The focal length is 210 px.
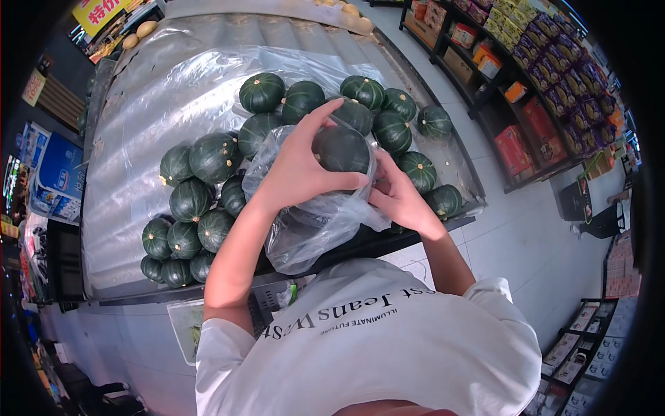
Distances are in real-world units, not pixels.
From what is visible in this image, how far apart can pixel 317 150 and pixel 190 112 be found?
14.22 inches

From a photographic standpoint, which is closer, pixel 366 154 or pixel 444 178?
pixel 366 154

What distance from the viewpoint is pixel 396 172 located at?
0.26 m

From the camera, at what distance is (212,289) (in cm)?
26.8

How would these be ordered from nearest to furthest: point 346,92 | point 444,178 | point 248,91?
point 248,91, point 346,92, point 444,178

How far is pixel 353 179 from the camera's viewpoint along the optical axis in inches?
8.63

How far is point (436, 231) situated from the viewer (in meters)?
0.27

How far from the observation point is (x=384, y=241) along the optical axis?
394mm

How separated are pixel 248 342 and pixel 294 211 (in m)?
0.19

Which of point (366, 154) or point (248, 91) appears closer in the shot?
point (366, 154)

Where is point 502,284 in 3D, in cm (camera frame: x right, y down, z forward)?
(25.2, 9.1, 20.6)

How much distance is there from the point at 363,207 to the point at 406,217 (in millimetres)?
64

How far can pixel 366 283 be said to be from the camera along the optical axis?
320 millimetres

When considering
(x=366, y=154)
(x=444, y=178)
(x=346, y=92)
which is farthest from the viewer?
(x=444, y=178)

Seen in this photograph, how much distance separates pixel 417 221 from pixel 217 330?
12.07 inches

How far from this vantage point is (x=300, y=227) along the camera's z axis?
10.33 inches

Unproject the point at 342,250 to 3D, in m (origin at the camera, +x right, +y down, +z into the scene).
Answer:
(0.039, 0.058, 0.398)

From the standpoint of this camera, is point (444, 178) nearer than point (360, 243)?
No

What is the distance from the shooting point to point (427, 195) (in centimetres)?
38.1

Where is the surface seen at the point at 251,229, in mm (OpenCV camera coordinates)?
(-81, 12, 240)

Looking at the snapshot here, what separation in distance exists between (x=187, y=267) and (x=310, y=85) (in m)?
0.45

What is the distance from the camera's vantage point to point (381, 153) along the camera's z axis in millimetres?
271

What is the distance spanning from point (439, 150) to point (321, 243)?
1.478 ft
